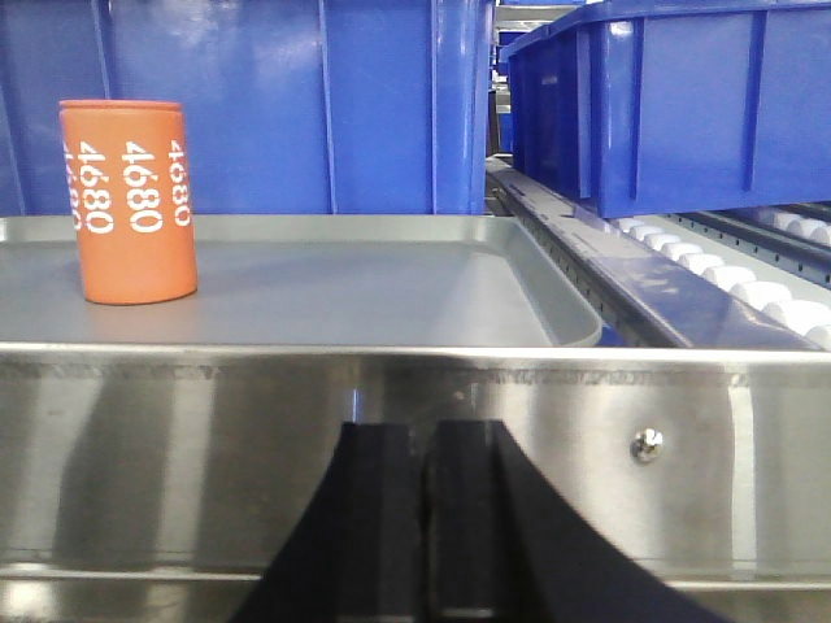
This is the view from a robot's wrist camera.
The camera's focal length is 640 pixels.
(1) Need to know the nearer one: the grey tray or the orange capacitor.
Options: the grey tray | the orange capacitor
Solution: the orange capacitor
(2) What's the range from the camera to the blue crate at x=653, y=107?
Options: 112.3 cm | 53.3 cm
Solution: 53.3 cm
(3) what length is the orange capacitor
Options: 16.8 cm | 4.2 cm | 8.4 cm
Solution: 8.4 cm
